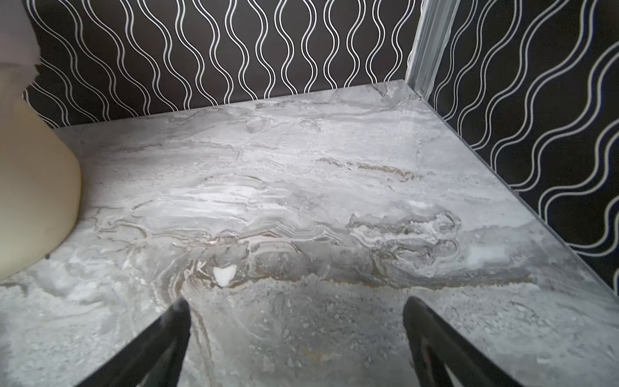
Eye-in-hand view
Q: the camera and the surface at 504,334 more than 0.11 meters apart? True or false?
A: true
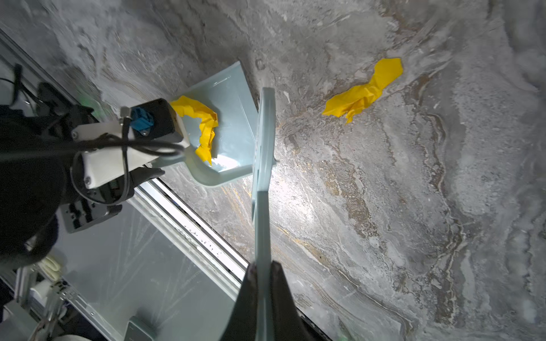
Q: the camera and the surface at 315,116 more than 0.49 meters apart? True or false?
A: false
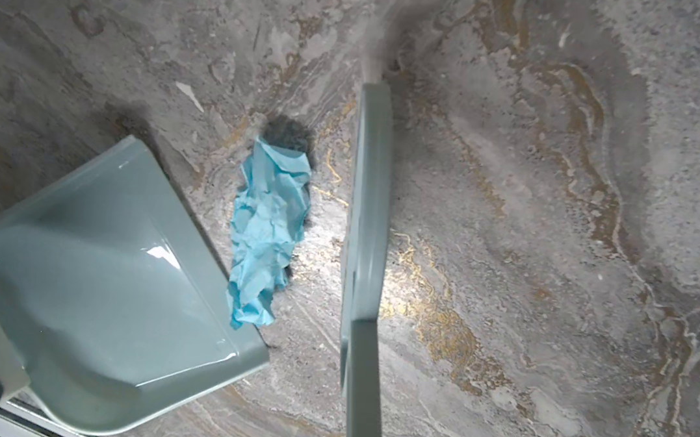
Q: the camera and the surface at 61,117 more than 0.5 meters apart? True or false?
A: false
